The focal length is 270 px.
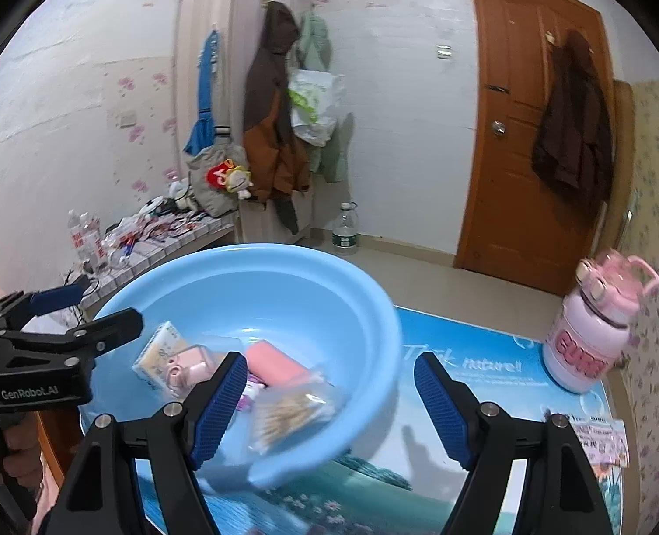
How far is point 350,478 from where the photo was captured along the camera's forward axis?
157 mm

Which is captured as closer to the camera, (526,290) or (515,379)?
(515,379)

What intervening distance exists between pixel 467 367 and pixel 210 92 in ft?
4.102

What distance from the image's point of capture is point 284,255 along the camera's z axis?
0.286 meters

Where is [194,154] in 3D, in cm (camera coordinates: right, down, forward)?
(-58.0, -49.7, 97.8)

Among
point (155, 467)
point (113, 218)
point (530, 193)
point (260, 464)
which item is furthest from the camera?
point (530, 193)

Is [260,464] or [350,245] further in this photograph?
[350,245]

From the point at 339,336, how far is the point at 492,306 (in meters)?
1.322

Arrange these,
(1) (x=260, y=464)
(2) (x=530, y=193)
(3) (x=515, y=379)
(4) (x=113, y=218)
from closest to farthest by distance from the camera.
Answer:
(1) (x=260, y=464) < (3) (x=515, y=379) < (4) (x=113, y=218) < (2) (x=530, y=193)

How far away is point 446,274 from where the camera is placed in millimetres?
1506

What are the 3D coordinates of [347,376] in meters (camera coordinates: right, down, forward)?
(0.014, 0.086, 0.199)

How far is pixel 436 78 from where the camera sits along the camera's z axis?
44.14 inches

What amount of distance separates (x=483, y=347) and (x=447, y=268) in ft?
4.592

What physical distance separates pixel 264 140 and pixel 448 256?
49.30 inches

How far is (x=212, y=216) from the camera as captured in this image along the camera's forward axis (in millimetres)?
1064

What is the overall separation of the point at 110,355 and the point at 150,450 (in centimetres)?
17.9

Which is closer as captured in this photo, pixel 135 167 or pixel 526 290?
pixel 135 167

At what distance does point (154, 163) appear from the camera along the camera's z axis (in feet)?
3.503

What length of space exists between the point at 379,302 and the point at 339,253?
4.958ft

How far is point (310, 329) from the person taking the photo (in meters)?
0.270

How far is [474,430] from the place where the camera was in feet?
0.192

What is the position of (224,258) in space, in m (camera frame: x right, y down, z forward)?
(-0.119, -0.011, 0.286)

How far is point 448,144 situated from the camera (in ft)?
4.216
